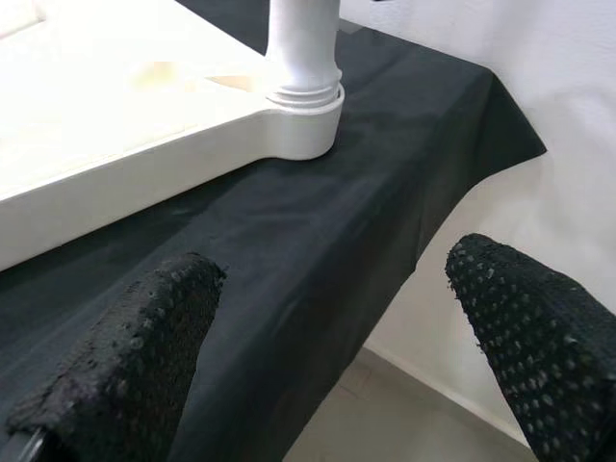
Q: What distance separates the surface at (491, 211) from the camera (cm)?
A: 49.6 cm from the camera.
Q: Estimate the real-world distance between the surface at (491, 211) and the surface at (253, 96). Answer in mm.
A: Looks like 347 mm.
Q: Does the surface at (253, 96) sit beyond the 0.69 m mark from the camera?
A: No
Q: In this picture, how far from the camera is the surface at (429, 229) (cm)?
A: It's 36.8 cm away.
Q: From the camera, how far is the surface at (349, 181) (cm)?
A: Estimated at 29.7 cm.
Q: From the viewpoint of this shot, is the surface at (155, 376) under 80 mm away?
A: Yes
